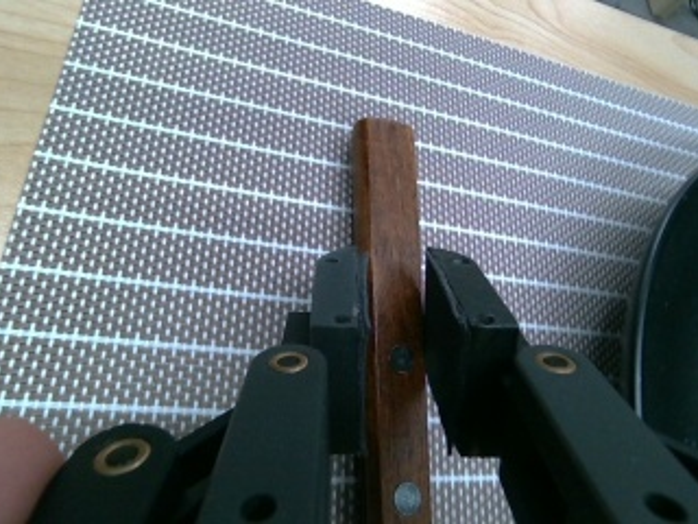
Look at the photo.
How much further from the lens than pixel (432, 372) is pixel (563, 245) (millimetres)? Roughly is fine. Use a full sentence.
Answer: How much farther pixel (563, 245) is than pixel (432, 372) from the camera: 59 mm.
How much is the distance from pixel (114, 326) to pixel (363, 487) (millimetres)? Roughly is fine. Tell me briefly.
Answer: The straight-line distance between pixel (114, 326) and pixel (363, 487) is 59 mm.
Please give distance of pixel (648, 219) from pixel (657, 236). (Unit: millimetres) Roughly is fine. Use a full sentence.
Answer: Measured point to point, pixel (648, 219) and pixel (657, 236) are 53 mm apart.
